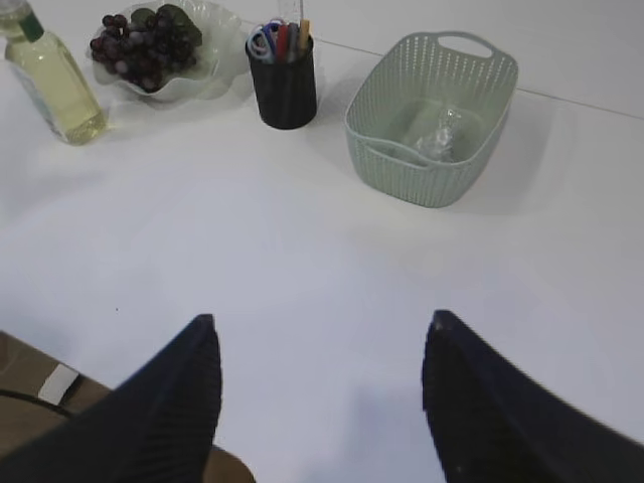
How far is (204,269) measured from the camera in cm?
53.2

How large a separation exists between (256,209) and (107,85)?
27.9cm

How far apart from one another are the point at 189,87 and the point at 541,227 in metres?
0.475

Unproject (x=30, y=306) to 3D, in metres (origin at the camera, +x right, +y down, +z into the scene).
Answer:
(-0.303, 0.087, 0.515)

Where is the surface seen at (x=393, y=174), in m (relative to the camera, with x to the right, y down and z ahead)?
(0.076, -0.052, 0.534)

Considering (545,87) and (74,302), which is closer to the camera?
(74,302)

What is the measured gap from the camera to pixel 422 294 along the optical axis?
1.645 ft

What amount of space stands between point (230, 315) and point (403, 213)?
0.726 feet

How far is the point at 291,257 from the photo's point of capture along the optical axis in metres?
0.535

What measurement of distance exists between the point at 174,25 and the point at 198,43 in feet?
0.168

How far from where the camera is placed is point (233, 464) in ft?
1.374

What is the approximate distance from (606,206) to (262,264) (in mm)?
387

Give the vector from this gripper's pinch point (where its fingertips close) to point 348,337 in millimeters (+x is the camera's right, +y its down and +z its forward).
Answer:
(25, 86, 356)

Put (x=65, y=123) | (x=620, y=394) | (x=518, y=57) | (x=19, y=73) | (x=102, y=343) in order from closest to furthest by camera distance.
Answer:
(x=620, y=394) → (x=102, y=343) → (x=19, y=73) → (x=65, y=123) → (x=518, y=57)

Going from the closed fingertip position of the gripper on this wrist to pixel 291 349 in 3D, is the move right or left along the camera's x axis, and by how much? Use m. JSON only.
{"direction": "left", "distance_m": 0.030}

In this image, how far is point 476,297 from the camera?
496 mm

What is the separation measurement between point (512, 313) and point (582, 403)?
0.311 feet

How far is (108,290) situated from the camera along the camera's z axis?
522mm

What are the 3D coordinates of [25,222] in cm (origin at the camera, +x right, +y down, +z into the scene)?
(-34.9, 0.0, 58.2)

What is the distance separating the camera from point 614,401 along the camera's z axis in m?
0.430

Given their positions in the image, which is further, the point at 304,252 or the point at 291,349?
the point at 304,252

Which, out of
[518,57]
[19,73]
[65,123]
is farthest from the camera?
[518,57]

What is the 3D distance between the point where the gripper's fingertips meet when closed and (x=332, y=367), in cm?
35.6

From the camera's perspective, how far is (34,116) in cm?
69.2

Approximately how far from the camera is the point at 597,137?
0.618 metres

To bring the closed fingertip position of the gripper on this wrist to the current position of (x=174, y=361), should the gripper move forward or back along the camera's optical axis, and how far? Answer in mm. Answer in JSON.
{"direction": "back", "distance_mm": 28}

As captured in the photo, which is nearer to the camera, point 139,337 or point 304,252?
point 139,337
